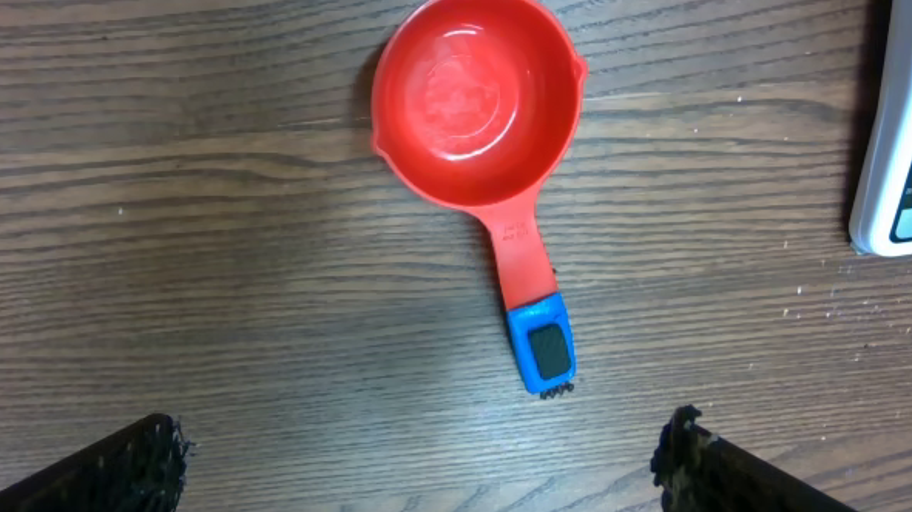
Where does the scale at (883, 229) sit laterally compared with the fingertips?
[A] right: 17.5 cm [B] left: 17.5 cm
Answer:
A
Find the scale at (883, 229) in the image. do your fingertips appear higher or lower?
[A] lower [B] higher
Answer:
A
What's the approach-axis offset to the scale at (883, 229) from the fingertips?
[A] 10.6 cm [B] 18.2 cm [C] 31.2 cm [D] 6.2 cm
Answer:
A
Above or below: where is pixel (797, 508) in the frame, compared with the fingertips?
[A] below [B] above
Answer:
A
